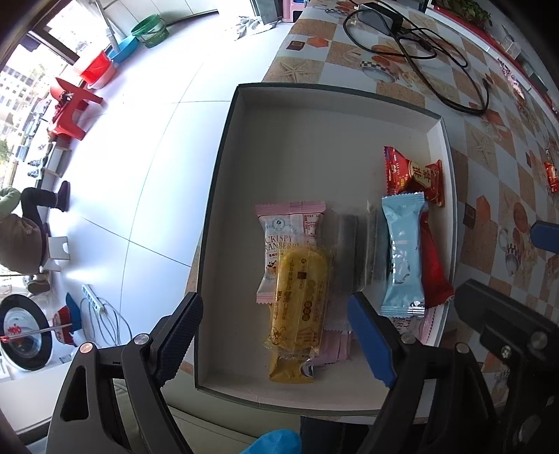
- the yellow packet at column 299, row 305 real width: 3.5 cm
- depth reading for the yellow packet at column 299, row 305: 14.0 cm
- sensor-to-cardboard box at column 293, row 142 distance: 18.1 cm
